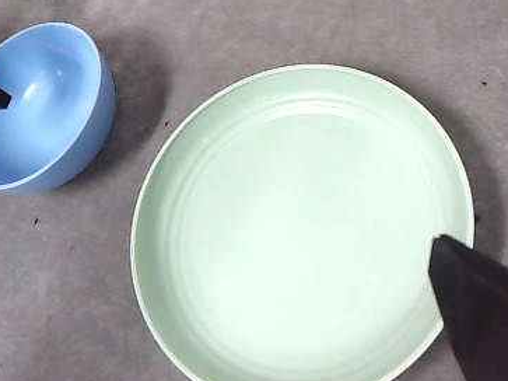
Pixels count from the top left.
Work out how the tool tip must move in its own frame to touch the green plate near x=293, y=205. right 5.7 centimetres, down 12.2 centimetres, forward 22.7 centimetres
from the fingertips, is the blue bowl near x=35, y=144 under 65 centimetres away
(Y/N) Y
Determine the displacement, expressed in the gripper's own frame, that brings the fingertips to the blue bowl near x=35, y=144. left 12.6 centimetres, down 13.5 centimetres, forward 34.3 centimetres
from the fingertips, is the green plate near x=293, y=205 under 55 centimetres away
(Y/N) Y
